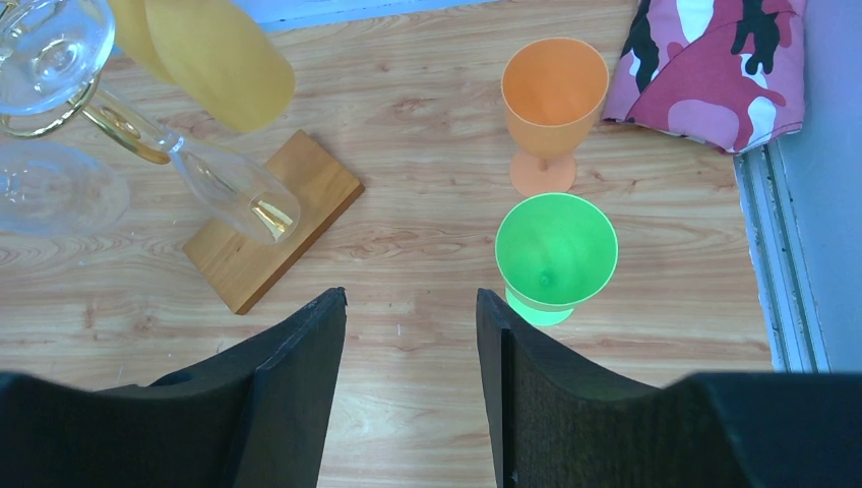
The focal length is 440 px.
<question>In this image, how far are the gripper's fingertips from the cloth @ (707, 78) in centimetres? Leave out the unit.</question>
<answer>44.3</answer>
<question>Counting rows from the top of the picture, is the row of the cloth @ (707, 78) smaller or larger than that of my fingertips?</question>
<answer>smaller</answer>
